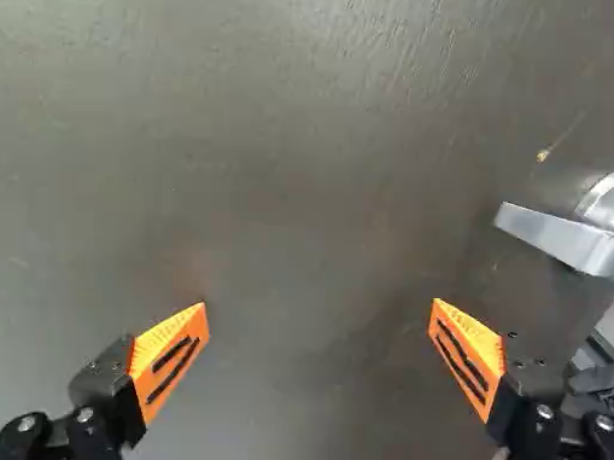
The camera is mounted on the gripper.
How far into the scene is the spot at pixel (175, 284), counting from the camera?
0.175 m

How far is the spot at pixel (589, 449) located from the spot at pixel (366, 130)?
0.162 m

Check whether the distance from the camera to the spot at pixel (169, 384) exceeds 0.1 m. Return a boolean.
true

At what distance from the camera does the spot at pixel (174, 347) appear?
0.141 m

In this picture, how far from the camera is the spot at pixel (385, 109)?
0.157 m

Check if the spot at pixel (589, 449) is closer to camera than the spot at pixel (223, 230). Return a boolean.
true

